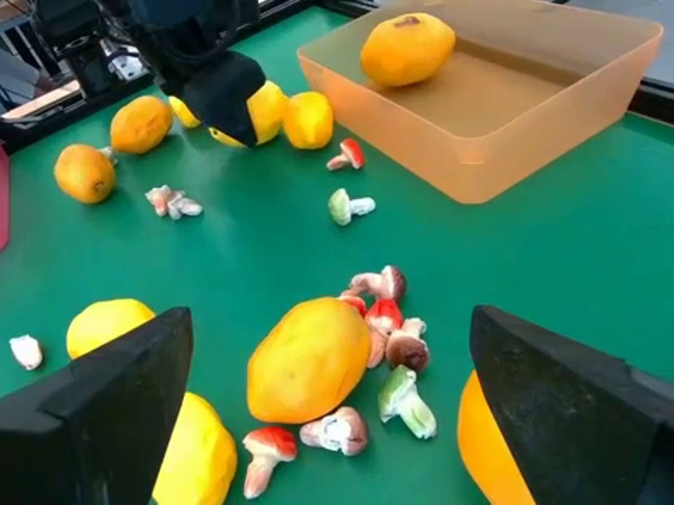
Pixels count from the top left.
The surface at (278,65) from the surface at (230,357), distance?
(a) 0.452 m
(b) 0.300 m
a
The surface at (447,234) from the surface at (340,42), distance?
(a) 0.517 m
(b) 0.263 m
b
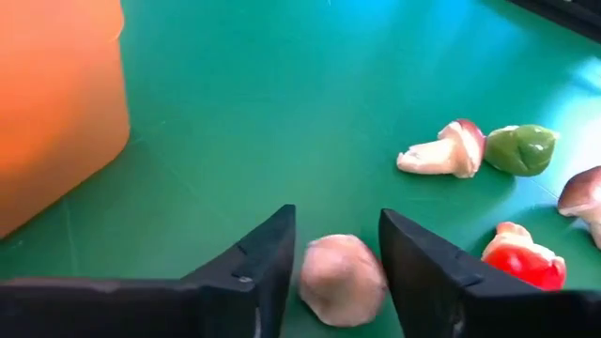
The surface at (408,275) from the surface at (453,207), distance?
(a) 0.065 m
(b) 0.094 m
a
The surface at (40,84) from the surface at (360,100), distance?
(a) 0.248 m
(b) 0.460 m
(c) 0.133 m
c
